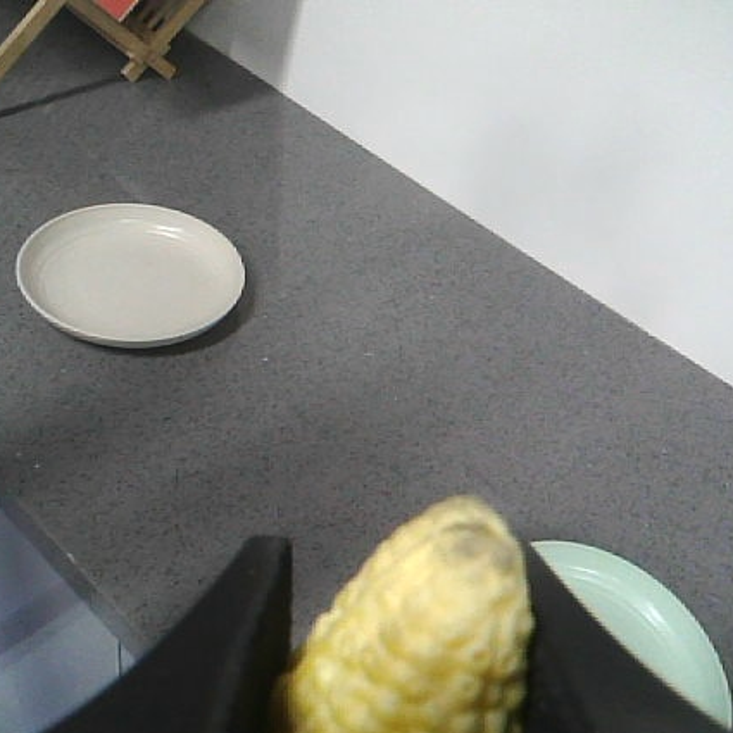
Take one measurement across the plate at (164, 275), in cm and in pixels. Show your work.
Actual span ≈ 19.2 cm
Endpoints: (18, 275), (244, 275)
Span in pixels = 244 − 18 = 226 px
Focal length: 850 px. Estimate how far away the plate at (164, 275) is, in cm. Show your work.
Depth = focal length × actual span / span in pixels = 850 × 19.2 / 226 = 72.2 cm
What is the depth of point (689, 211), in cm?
81.8
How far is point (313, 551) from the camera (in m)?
0.628
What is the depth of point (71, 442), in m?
0.654
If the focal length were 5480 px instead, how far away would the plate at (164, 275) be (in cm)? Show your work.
Depth = focal length × actual span / span in pixels = 5480 × 19.2 / 226 = 465.6 cm
